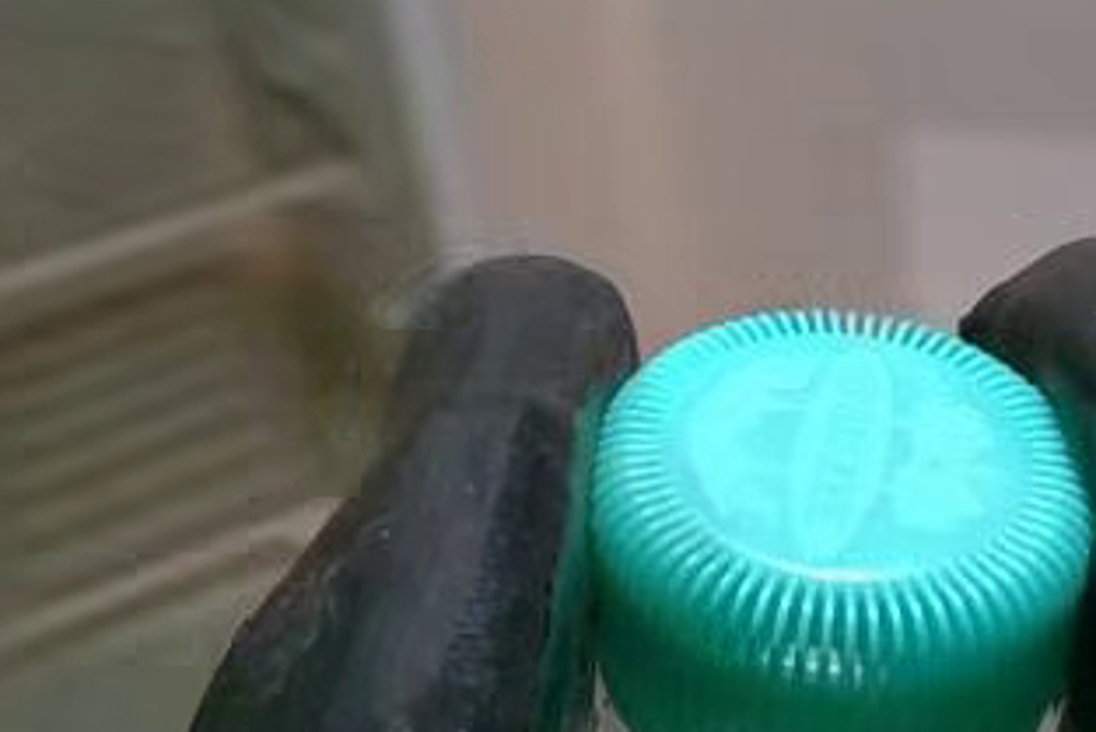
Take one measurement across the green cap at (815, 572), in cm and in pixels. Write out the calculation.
Physical span ≈ 2.6 cm
Edge pixels: (600, 572), (1083, 572)
Span in pixels = 1083 - 600 = 483 px
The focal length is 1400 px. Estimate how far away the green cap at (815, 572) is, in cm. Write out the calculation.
Depth = focal length × physical span / span in pixels = 1400 × 2.6 / 483 = 7.5 cm
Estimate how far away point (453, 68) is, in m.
0.350
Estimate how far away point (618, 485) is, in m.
0.078
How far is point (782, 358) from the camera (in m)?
0.087
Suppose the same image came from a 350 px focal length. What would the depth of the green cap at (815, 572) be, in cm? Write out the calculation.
Depth = focal length × physical span / span in pixels = 350 × 2.6 / 483 = 1.9 cm
